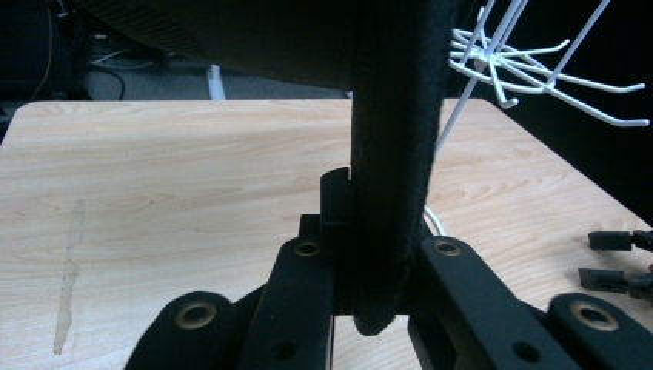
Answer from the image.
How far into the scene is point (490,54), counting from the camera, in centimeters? 24.4 centimeters
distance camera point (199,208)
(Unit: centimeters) 34.4 centimeters
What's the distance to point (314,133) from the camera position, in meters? 0.492 meters
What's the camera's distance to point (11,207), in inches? 11.9 inches
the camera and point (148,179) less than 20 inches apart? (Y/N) Y
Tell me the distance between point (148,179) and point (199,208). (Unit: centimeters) 6.9 centimeters
